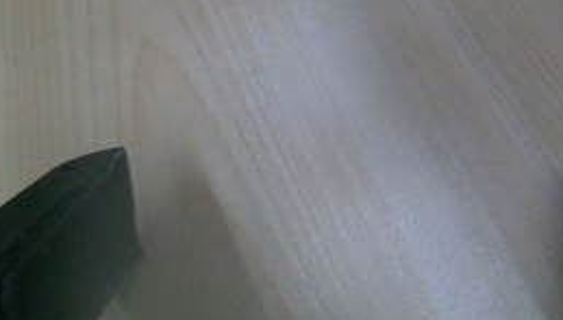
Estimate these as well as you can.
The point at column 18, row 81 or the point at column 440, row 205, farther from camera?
The point at column 18, row 81 is more distant.
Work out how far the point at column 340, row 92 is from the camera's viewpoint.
It's about 11.2 centimeters away.
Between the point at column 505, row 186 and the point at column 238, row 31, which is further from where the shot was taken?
It's the point at column 238, row 31.
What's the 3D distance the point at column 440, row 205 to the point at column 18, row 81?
Roughly 10.4 centimeters in a straight line.
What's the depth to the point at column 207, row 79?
About 11.6 centimeters.
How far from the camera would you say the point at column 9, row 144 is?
It's roughly 11.3 centimeters from the lens.
